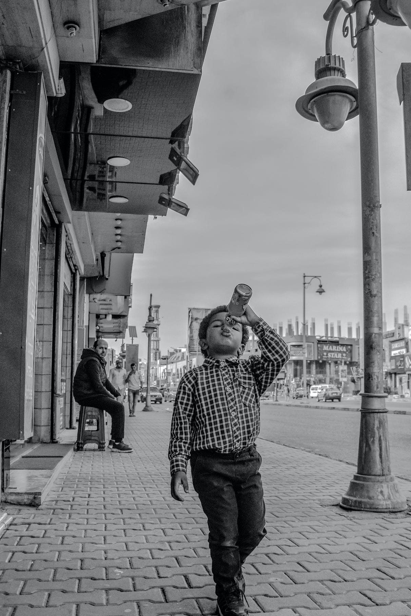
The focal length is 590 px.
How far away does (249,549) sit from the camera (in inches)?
124

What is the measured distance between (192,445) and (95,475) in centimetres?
504

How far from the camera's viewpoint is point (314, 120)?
22.0 feet

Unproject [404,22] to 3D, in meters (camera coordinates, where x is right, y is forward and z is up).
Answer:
(1.65, 4.89, 2.38)

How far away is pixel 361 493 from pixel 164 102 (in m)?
4.85

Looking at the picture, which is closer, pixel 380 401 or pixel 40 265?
pixel 380 401

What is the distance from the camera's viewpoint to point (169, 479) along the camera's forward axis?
25.4 feet

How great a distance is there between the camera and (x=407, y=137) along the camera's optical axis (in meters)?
4.89

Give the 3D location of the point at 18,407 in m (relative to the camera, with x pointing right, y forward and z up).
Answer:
(-1.49, 4.72, -0.79)

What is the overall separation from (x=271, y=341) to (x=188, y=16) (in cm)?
443

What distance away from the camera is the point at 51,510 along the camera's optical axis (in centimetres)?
548

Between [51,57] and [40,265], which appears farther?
[40,265]

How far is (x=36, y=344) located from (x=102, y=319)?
20093 millimetres

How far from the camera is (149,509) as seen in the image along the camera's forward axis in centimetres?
571

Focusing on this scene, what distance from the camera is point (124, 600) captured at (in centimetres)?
322

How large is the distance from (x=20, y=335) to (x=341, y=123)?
4019mm

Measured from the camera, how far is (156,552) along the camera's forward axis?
4.19 m

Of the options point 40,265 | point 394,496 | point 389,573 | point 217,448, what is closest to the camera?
point 217,448

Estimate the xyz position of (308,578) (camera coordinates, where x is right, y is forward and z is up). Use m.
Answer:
(0.64, 3.63, -1.68)

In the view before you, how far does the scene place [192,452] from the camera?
3.21m

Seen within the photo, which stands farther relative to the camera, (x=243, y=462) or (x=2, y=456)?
(x=2, y=456)

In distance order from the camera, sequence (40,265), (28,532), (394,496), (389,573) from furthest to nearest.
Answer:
(40,265) → (394,496) → (28,532) → (389,573)

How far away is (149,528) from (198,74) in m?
4.56
